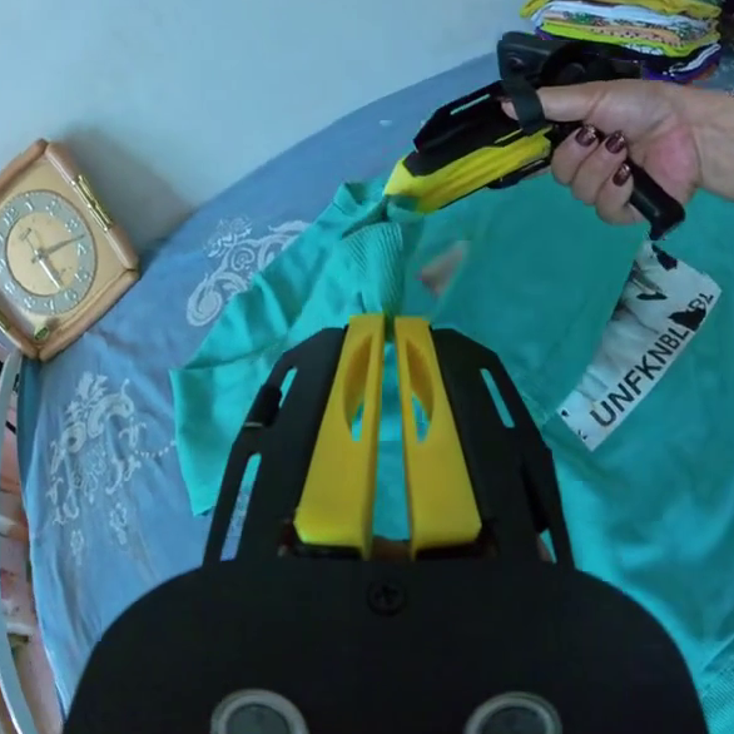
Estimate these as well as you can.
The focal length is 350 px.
is the camera less than 10 cm away from the surface at <644, 527>
Write 1 for yes and 0 for no.
Answer:
0
What's the depth of the surface at <247, 36> in this frame?
Answer:
71.1 cm
Depth of the surface at <517, 246> from the viewer?
Answer:
51.9 cm
is the surface at <526, 26> nearer to camera compared to the surface at <616, 447>
Write 1 for yes and 0 for no.
Answer:
0
Camera-to-surface at <159, 238> range?
Answer:
102.1 cm
So how far is the surface at <688, 315> from the surface at <159, 238>?
Answer:
138.6 cm
From the camera, how far is the surface at <688, 315>?
Answer:
37.5 cm
